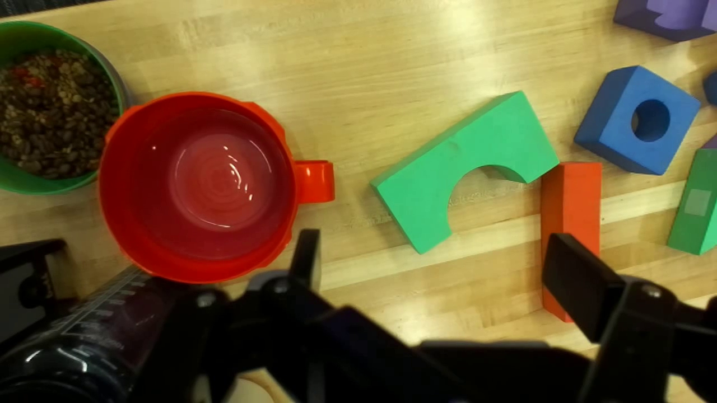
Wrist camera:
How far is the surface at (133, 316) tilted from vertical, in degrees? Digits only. 1
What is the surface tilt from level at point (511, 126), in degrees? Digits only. 2
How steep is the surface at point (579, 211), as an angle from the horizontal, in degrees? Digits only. 0
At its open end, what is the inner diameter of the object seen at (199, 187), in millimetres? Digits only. 129
